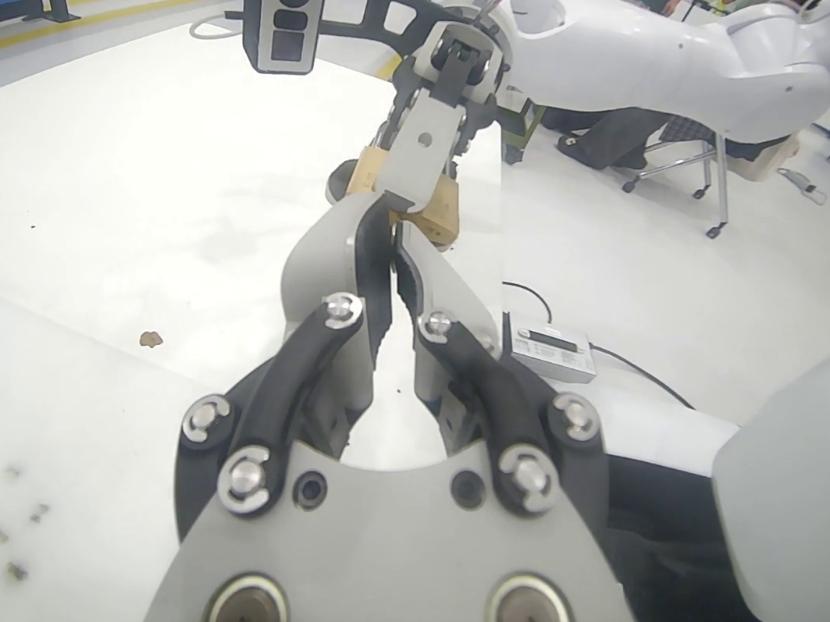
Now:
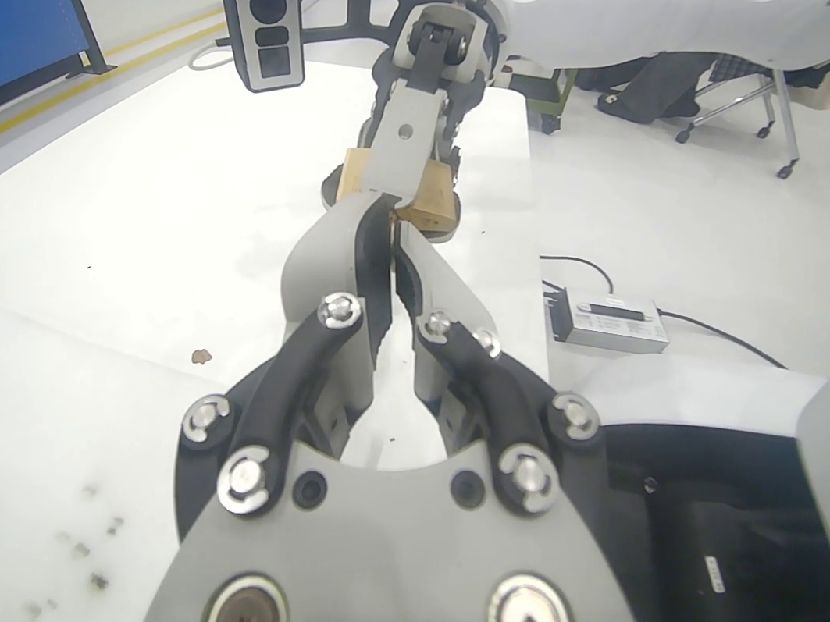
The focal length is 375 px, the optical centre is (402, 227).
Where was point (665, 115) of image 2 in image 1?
[616, 164]
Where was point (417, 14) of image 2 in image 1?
[440, 29]
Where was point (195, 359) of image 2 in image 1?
[144, 341]
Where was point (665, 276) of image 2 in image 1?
[599, 313]
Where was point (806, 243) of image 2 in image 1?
[725, 298]
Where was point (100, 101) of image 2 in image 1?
[55, 51]
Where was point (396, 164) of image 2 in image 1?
[412, 169]
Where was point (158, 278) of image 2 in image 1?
[110, 249]
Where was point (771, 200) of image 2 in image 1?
[698, 256]
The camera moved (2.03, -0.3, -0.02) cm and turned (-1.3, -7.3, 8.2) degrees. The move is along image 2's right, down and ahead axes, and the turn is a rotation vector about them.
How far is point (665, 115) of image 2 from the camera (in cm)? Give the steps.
In image 1: (616, 164)
Lens distortion: too large to triangulate
Depth by eye ≈ 217.9 cm
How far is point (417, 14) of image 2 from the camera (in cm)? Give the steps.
In image 1: (440, 29)
Lens distortion: small
With the camera's turn undone = (440, 29) rotated by (1.3, 7.3, -8.2) degrees = (459, 8)
Disparity in x = 459 - 417 = 42 px
Pixels from centre = 459 - 402 = 57 px
Depth = (focal length · move right - pixels from centre · move ahead) / disparity = (375 · 2.03 - 57 · (-0.02)) / 42 = (761.25 - (-1.14)) / 42 = 762.39 / 42 = 18.2 cm
